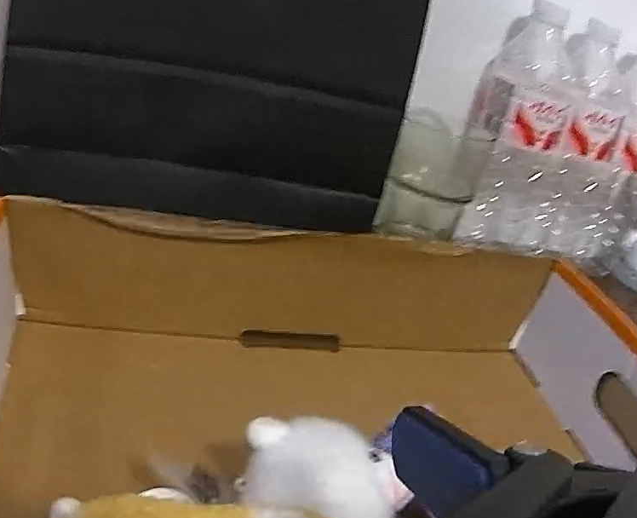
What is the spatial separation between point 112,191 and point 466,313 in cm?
23.1

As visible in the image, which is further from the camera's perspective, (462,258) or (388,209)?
(388,209)

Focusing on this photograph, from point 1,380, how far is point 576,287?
0.316 m

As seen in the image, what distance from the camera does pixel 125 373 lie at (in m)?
0.297

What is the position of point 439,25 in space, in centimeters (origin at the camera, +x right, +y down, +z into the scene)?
(10.6, -19.1, 49.8)

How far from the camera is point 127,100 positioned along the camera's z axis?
364 millimetres

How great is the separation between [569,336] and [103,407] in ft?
0.866

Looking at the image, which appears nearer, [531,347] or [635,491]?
[635,491]

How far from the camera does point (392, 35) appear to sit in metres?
0.373

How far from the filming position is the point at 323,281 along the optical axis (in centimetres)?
34.3

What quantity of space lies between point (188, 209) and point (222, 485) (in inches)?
7.87

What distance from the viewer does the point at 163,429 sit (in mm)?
272

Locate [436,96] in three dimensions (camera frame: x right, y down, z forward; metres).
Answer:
(0.104, -0.137, 0.529)

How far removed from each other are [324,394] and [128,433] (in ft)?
0.346

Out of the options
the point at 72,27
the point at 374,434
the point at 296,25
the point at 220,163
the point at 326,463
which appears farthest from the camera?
the point at 220,163

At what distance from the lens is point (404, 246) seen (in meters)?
0.344

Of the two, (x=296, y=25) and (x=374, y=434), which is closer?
(x=374, y=434)

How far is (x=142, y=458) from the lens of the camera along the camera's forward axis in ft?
0.829

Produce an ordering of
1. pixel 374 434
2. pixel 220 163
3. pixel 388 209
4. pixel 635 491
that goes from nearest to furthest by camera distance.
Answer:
pixel 635 491
pixel 374 434
pixel 220 163
pixel 388 209

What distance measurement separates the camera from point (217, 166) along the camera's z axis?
39.5 centimetres

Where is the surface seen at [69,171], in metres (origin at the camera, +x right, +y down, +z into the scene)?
(-0.153, -0.055, 0.372)

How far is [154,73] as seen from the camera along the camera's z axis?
1.184ft

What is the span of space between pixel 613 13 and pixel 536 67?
0.422 ft
